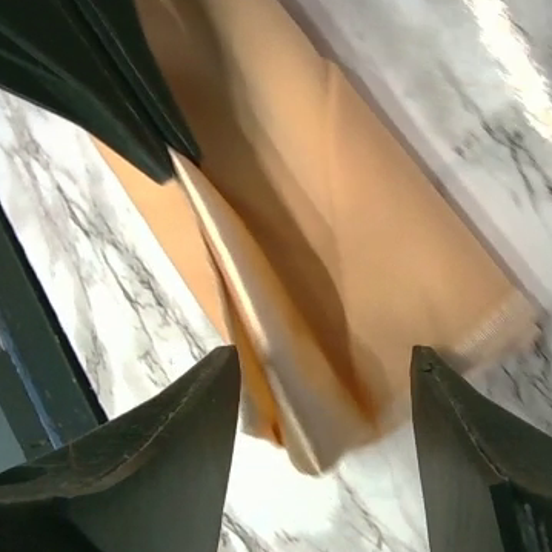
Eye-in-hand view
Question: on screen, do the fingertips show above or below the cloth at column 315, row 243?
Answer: below

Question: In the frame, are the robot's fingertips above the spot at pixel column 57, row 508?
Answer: yes

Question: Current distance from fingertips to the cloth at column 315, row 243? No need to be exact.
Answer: approx. 4cm

